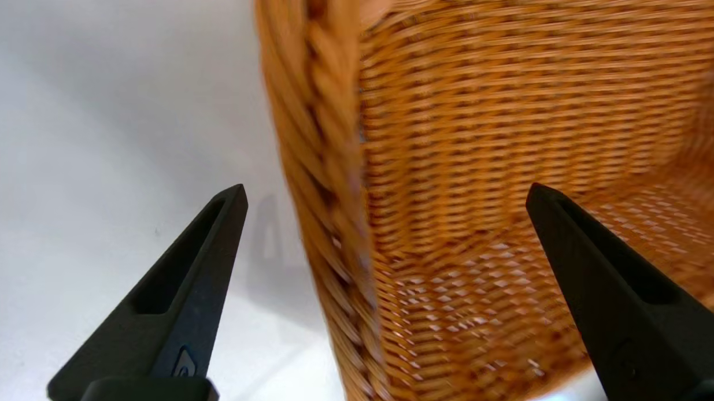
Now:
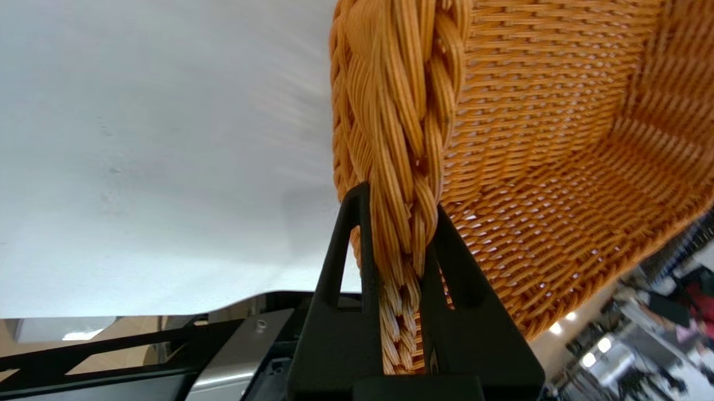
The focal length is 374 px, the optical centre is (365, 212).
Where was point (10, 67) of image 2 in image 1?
[126, 227]
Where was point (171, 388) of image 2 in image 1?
out of view
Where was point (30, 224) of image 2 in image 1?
[66, 351]
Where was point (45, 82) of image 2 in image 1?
[146, 241]
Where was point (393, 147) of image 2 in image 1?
moved
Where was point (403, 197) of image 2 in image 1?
moved
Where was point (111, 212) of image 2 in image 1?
hidden
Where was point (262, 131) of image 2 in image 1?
[310, 302]
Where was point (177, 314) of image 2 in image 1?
out of view
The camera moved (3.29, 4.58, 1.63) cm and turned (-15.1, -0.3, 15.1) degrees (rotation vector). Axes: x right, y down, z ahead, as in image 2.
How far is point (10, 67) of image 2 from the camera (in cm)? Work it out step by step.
Same point in image 1: (126, 227)
Lens distortion: small
Without the rotation = (126, 227) rotated by (15.1, 0.3, -15.1) degrees = (127, 191)
Parallax in y = 191 - 67 = 124 px
Pixels from centre = 191 - 212 = -21 px
Depth = (focal length * move down - pixels from centre * move ahead) / parallax = (374 * 4.58 - (-21) * 1.63) / 124 = (1712.92 - (-34.23)) / 124 = 1747.15 / 124 = 14.1 cm
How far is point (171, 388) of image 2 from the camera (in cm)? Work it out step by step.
Same point in image 1: out of view, so can't triangulate
Estimated depth: about 28.3 cm
